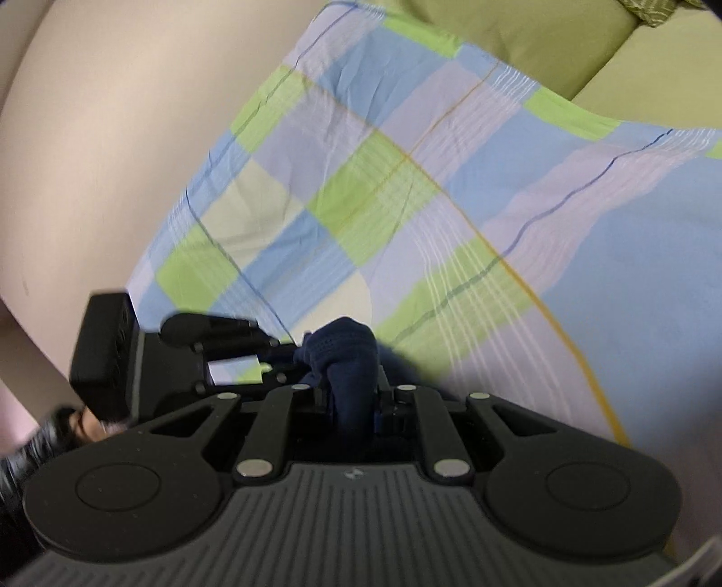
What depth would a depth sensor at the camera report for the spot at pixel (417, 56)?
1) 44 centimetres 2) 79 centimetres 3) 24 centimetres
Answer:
1
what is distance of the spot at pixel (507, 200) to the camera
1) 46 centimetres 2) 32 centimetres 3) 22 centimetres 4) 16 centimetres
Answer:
2
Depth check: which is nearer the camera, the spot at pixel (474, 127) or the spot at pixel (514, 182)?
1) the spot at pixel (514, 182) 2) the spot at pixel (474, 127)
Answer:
1
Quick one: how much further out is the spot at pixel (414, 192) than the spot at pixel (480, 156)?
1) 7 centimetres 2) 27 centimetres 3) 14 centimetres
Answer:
1
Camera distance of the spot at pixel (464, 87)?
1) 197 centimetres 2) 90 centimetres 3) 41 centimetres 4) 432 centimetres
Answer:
3
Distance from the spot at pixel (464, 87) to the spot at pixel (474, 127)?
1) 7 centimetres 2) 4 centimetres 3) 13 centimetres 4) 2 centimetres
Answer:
1
